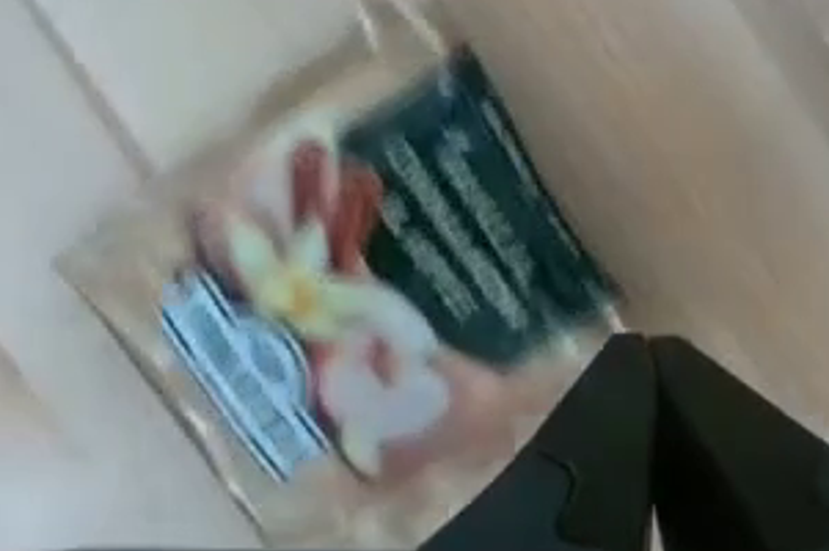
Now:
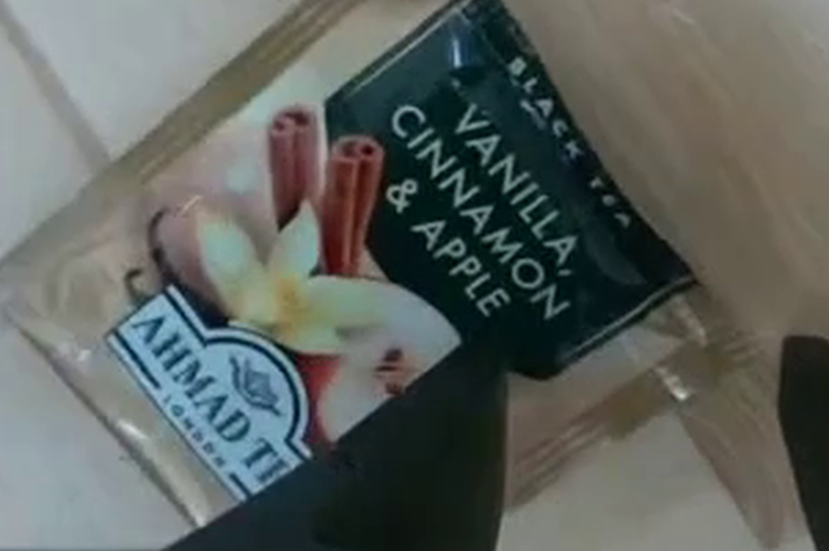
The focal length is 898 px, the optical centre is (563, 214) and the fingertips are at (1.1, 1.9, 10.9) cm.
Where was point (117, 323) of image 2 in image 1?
[166, 307]
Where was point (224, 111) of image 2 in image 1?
[256, 141]
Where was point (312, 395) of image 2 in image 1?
[314, 371]
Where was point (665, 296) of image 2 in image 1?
[601, 298]
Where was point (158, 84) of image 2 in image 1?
[196, 110]
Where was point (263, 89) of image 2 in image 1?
[287, 123]
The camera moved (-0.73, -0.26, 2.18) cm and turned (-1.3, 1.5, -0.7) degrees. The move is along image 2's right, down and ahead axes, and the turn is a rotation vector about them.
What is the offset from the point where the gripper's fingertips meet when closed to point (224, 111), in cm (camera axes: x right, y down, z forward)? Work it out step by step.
In image 1: (256, 141)
Lens distortion: small
With the camera's turn undone = (256, 141) rotated by (1.3, -1.5, 0.7) degrees = (230, 116)
Parallax in x = 230 - 224 = 6 px, too small to triangulate
Estimated depth: about 9.6 cm
Right of the camera = (x - centre x) * depth / focal length = (224 - 563) * 9.6 / 898 = -3.6 cm
Down from the camera = (y - centre y) * depth / focal length = (111 - 214) * 9.6 / 898 = -1.1 cm
From the fingertips = (right, down, depth) - fingertips = (-3.6, -1.1, 9.6) - (1.1, 1.9, 10.9) = (-4.7, -3.0, -1.3) cm
Would closing now pinch that exact spot? no
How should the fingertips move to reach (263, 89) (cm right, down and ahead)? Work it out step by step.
In image 1: (287, 123)
Lens distortion: small
With the camera's turn undone = (287, 123) rotated by (1.3, -1.5, 0.7) degrees = (262, 98)
Parallax in y = 98 - 89 = 9 px, too small to triangulate
Estimated depth: about 9.5 cm
Right of the camera = (x - centre x) * depth / focal length = (263 - 563) * 9.5 / 898 = -3.2 cm
Down from the camera = (y - centre y) * depth / focal length = (89 - 214) * 9.5 / 898 = -1.3 cm
From the fingertips = (right, down, depth) - fingertips = (-3.2, -1.3, 9.5) - (1.1, 1.9, 10.9) = (-4.3, -3.2, -1.4) cm
Would closing now pinch that exact spot? no
